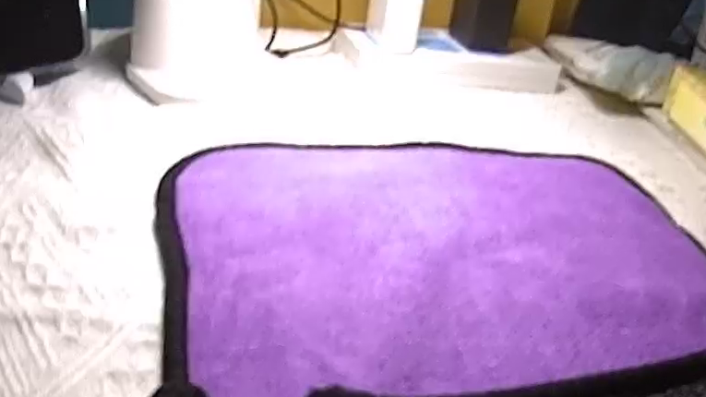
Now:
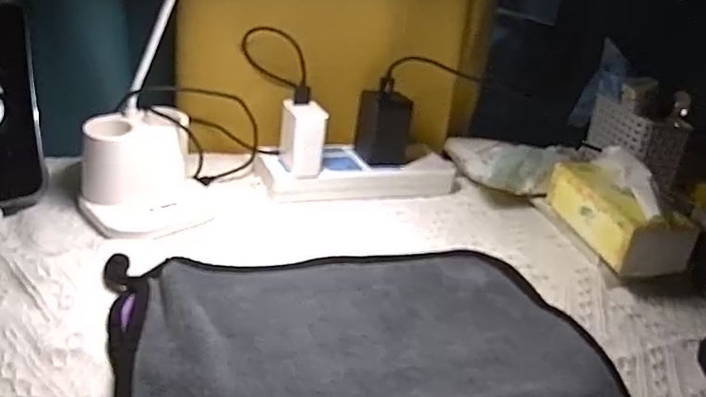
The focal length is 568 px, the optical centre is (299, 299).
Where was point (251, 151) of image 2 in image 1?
[332, 26]
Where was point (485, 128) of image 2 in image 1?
[589, 29]
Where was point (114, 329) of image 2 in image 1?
[166, 205]
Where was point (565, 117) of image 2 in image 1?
[665, 34]
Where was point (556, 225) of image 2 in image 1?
[671, 139]
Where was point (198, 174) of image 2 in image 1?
[271, 46]
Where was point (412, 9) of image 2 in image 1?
out of view
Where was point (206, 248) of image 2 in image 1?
[282, 121]
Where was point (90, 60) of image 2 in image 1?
out of view
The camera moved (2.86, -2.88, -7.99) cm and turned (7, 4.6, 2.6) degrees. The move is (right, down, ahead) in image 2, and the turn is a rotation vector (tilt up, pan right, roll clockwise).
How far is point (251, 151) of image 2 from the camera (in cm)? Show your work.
Same point in image 1: (332, 26)
Lens distortion: too large to triangulate
Depth ≈ 55.7 cm
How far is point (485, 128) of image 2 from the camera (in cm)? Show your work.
Same point in image 1: (589, 29)
Lens distortion: too large to triangulate
Depth ≈ 63.1 cm
